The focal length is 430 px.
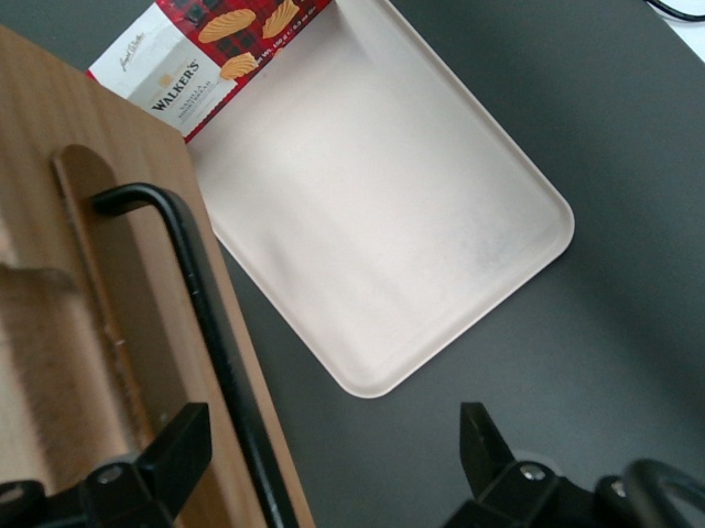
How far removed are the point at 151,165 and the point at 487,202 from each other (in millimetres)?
283

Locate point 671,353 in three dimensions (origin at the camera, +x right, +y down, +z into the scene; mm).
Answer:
(283, 81, 379)

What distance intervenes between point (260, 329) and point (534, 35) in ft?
1.239

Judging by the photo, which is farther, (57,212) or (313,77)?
(313,77)

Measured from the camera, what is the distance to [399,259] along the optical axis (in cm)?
40.5

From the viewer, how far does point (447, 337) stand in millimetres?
401

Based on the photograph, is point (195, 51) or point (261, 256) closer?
point (195, 51)

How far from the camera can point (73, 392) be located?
0.136 metres

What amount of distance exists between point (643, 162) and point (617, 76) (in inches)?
3.14

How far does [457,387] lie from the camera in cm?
40.5

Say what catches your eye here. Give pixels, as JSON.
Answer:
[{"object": "black wire handle", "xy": [199, 298]}]

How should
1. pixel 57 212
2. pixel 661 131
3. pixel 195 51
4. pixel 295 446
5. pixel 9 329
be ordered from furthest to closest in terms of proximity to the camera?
1. pixel 295 446
2. pixel 661 131
3. pixel 195 51
4. pixel 57 212
5. pixel 9 329

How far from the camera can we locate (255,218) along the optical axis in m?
0.420

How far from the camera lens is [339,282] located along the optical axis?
16.25 inches

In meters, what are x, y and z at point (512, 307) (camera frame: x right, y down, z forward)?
(0.144, 0.040, 0.394)

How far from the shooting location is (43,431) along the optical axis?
12.4 centimetres

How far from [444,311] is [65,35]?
48.0cm

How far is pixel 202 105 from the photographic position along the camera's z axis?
15.48 inches
